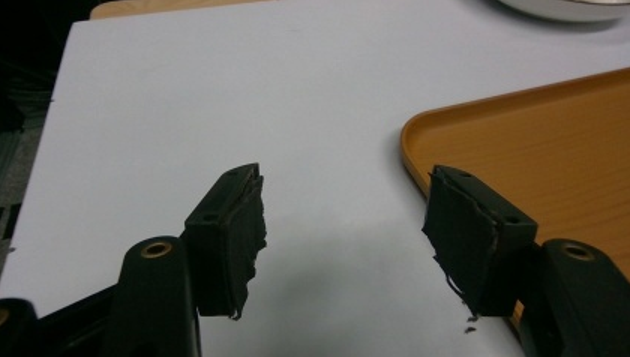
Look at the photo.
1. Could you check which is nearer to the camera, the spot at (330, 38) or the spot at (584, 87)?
The spot at (584, 87)
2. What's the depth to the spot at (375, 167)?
19.9 cm
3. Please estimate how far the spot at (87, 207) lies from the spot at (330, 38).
23.6 cm
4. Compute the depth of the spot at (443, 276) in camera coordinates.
15.5 cm
